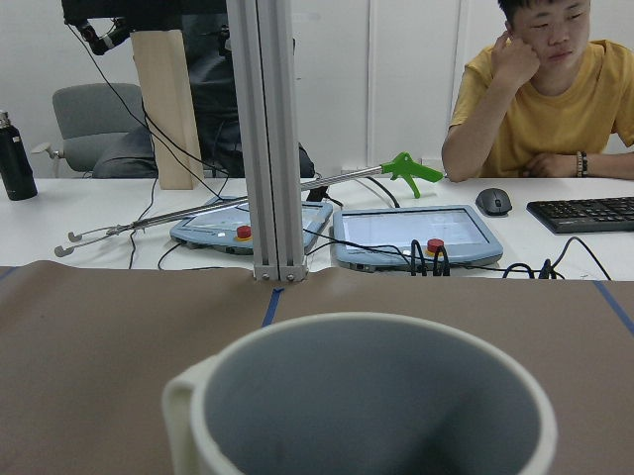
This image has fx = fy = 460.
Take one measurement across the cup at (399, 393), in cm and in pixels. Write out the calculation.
Real size: about 10.4 cm
Edges: (163, 393), (545, 393)
Apparent size = 545 - 163 = 382 px
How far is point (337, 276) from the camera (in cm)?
60.6
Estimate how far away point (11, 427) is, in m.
0.402
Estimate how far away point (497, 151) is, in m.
1.282
